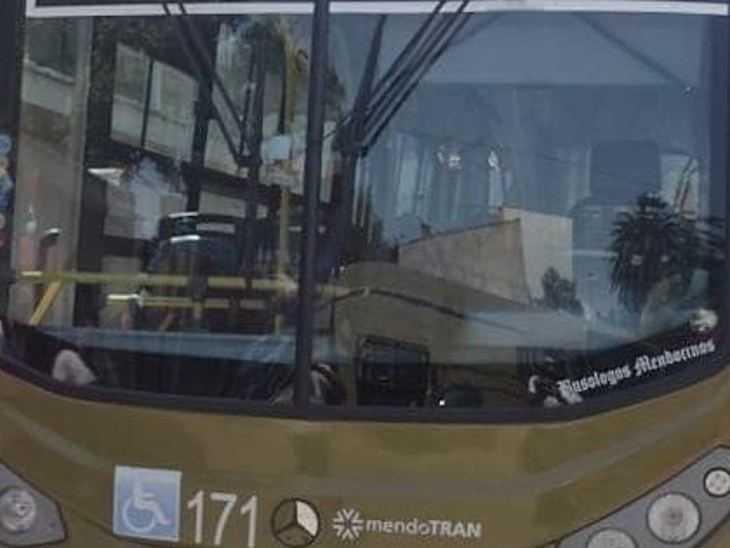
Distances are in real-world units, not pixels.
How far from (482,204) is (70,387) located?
4.36ft

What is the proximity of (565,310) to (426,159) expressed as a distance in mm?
583

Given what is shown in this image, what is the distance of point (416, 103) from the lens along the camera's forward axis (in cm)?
484

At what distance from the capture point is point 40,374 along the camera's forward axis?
499 centimetres

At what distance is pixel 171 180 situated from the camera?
5.00m

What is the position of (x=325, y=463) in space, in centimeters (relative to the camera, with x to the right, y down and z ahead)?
(-11, 54, 476)

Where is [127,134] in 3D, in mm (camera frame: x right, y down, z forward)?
(-718, -421, 5044)

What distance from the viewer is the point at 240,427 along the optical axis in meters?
4.82

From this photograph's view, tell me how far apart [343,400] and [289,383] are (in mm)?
166

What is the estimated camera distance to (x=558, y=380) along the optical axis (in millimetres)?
4723

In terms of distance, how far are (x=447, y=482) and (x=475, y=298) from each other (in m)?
0.52

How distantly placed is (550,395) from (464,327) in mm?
303

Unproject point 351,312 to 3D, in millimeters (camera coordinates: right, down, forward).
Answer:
(-38, 110, 4823)

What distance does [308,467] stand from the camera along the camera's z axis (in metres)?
4.76

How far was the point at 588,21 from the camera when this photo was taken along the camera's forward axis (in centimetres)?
480

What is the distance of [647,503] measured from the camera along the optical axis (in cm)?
467

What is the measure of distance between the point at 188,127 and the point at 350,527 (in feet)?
4.16

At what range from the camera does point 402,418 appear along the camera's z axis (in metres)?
4.75
